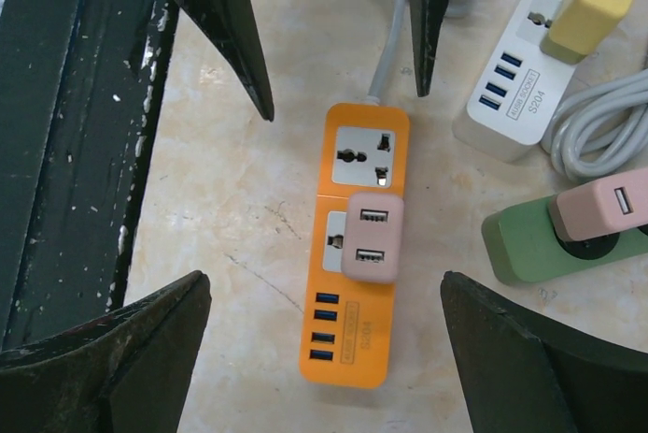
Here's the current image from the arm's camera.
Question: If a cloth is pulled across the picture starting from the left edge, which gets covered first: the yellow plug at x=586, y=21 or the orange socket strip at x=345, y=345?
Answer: the orange socket strip

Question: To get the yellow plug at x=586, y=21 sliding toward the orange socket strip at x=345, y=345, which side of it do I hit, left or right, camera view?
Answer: right

